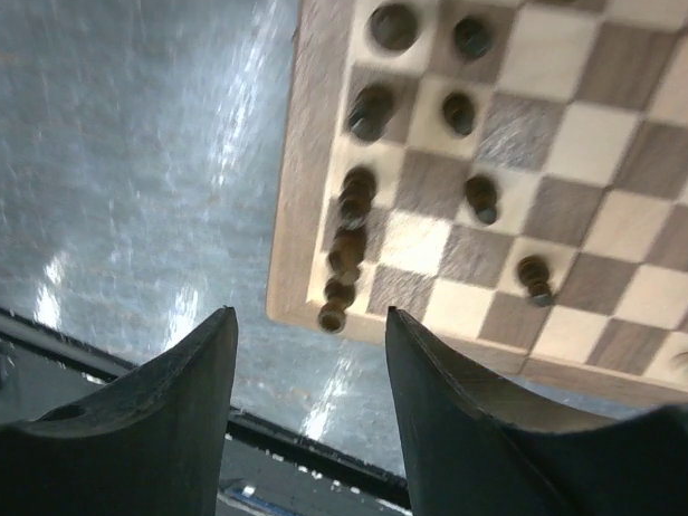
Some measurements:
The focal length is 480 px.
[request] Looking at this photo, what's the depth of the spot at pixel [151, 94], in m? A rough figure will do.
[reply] ~0.25m
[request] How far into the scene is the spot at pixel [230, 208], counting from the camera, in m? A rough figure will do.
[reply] ~0.27m
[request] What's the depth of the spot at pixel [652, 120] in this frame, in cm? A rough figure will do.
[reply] ~20cm
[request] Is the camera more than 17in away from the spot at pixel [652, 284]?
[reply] no
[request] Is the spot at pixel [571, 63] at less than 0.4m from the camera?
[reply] yes
